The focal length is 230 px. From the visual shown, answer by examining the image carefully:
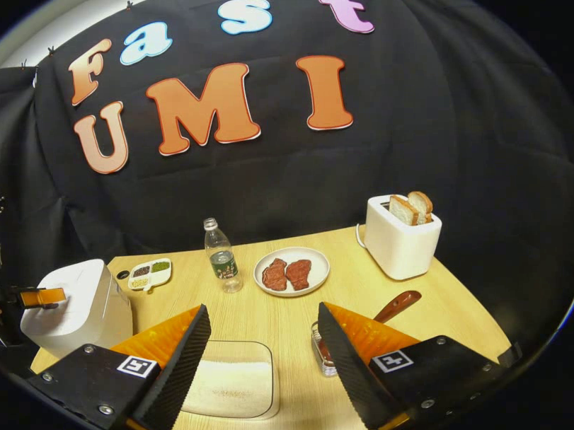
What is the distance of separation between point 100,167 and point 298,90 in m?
0.853

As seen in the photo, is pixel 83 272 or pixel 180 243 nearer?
pixel 83 272

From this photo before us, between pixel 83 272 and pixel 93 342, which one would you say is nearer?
pixel 93 342

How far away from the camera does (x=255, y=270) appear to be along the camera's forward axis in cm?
59.5

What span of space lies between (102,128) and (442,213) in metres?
1.500

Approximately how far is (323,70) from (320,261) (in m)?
0.687

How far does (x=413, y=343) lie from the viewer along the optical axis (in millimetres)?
83

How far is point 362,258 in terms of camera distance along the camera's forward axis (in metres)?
0.606

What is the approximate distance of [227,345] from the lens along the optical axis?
374mm

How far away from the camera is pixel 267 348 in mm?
362

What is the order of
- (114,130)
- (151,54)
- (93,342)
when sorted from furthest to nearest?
1. (114,130)
2. (151,54)
3. (93,342)

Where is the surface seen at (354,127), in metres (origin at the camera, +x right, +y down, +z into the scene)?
(0.242, -0.335, 0.707)

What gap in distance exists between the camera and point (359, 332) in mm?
104

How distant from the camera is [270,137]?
0.705 metres

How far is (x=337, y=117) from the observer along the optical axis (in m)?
0.689

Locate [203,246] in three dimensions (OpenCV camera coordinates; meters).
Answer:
(-0.337, 0.148, 0.876)

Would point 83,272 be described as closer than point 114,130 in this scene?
Yes

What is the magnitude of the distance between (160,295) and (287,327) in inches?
15.09

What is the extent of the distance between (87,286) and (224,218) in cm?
56.1

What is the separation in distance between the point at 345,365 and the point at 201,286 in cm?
57.9

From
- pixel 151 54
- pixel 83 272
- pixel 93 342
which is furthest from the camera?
pixel 151 54

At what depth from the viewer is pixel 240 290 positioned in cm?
55.1

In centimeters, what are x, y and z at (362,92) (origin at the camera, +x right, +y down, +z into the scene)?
(27.5, -47.3, 65.0)
